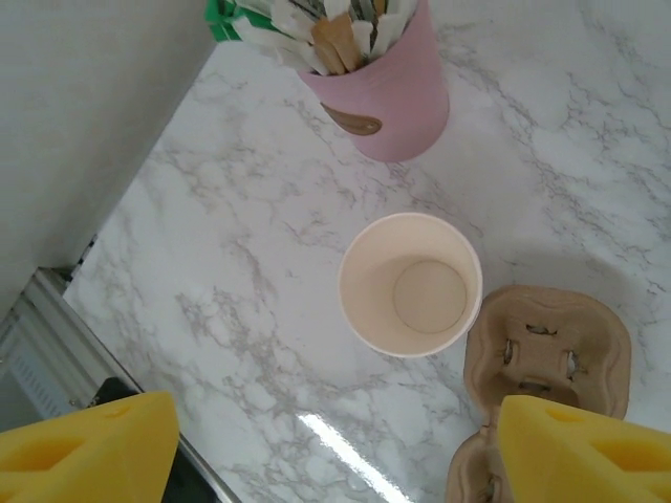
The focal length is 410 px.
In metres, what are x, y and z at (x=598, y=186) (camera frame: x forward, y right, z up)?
(0.347, 0.223, 0.059)

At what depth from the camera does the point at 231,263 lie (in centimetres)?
46.8

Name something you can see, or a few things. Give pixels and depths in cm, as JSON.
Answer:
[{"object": "lidless paper cup", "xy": [411, 284], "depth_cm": 37.3}]

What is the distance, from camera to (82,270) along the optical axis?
1.812 feet

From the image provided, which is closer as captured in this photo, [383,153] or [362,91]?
[362,91]

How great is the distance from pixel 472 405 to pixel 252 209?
303 millimetres

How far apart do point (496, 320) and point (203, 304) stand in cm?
31.4

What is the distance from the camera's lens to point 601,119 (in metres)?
0.355

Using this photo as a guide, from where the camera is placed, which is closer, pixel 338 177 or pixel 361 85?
pixel 361 85

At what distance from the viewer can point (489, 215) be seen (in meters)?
0.375

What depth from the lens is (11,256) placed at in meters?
0.543

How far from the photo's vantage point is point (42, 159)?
0.501 m

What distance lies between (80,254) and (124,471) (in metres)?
0.653

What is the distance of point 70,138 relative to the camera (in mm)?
512

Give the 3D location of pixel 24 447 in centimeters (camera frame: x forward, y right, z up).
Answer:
(6.9, -5.2, -3.3)

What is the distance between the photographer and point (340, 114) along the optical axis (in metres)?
0.331

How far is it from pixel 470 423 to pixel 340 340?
0.138 m

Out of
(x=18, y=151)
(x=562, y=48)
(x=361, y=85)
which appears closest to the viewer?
(x=361, y=85)
